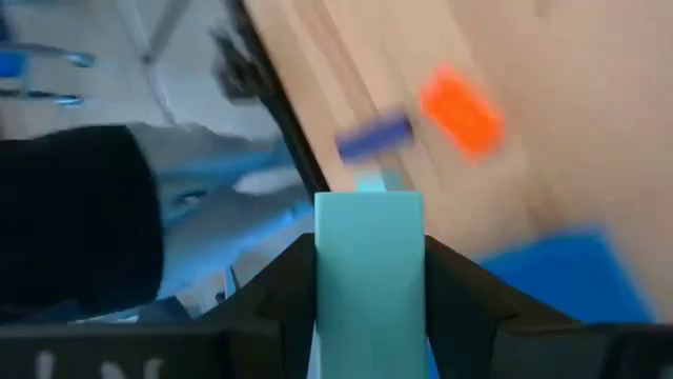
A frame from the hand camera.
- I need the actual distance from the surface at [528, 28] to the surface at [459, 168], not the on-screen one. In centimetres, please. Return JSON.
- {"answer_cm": 10.7}
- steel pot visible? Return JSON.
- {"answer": false}
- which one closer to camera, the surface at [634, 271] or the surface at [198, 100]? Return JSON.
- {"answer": "surface at [634, 271]"}
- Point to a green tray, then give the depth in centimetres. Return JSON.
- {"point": null, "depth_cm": null}
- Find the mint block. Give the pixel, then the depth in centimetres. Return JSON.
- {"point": [367, 279], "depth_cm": 8.8}
